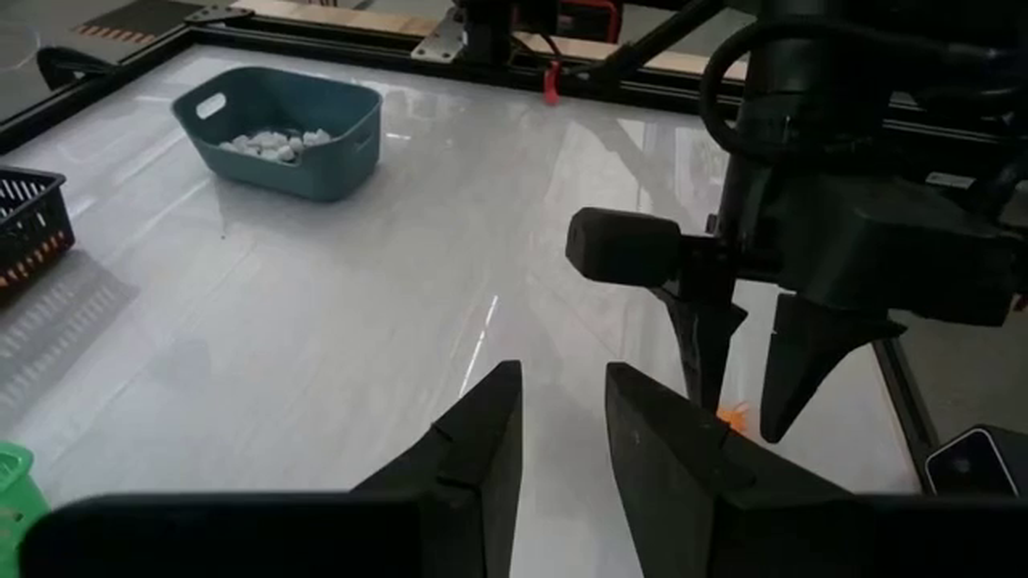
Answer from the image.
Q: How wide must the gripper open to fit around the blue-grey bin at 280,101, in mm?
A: Around 160 millimeters, I'd say.
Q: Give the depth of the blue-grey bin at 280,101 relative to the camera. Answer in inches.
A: It's about 18.6 inches away.
